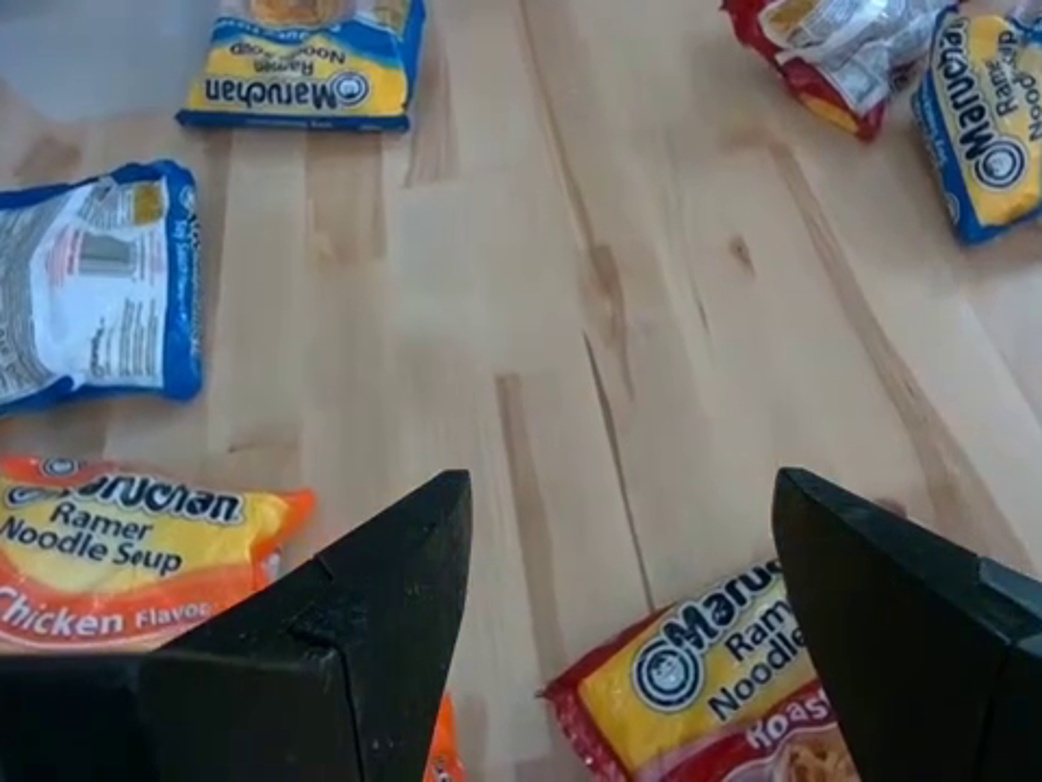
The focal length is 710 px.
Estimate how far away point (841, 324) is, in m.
0.32
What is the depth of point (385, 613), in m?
0.07
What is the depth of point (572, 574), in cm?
27.2
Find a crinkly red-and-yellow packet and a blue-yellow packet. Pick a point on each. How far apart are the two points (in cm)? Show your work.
Crinkly red-and-yellow packet: pixel (116, 552), depth ≈ 25.5 cm
Blue-yellow packet: pixel (313, 57), depth ≈ 38.8 cm
Offset in the image plane ≈ 24.1 cm
Depth offset = 38.8 - 25.5 = 13.3 cm
Straight-line distance = sqrt(offset in the image plane^2 + depth offset^2) = sqrt(24.1^2 + 13.3^2) = 27.5 cm
